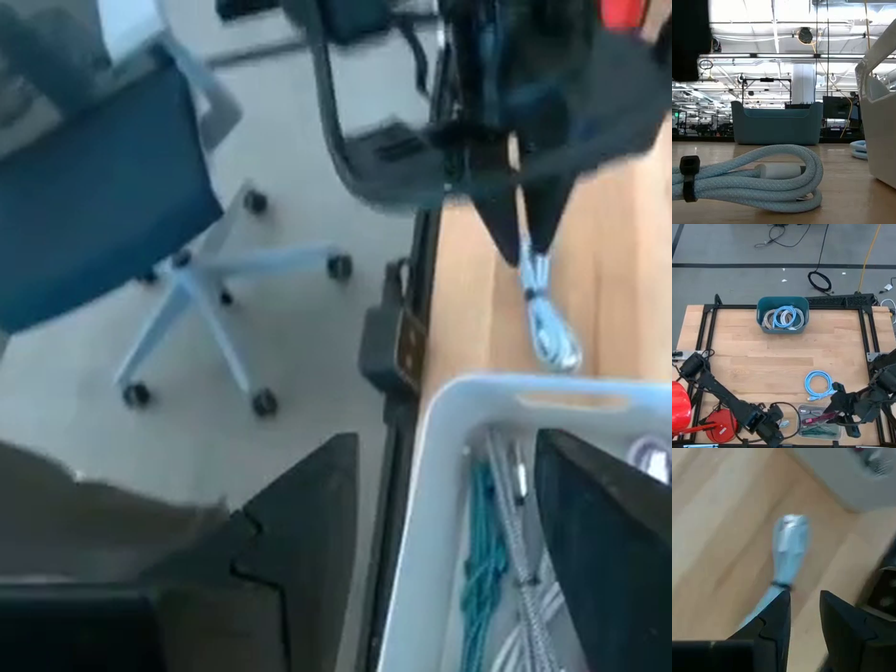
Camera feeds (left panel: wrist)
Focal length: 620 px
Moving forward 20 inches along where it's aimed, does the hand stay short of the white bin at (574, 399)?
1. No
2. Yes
1
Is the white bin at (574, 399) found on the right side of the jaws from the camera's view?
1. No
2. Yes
2
